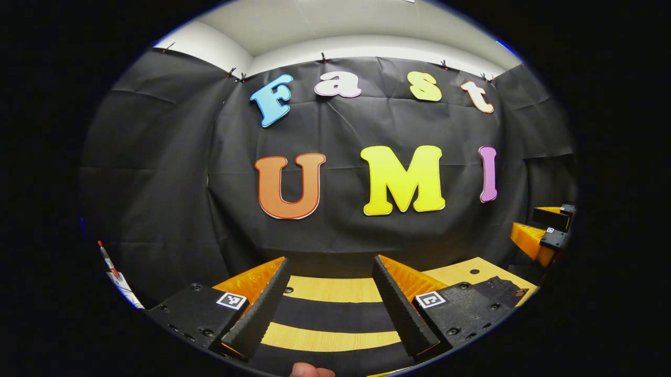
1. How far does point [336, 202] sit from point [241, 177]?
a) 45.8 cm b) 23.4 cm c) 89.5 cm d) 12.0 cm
a
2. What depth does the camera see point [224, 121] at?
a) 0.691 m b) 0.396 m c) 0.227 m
a
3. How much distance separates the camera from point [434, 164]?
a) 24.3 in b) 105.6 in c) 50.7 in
a
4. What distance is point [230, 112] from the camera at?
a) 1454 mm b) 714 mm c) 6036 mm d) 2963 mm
b
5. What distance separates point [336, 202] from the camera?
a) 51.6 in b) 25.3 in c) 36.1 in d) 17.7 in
b
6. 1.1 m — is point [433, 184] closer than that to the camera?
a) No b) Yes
b
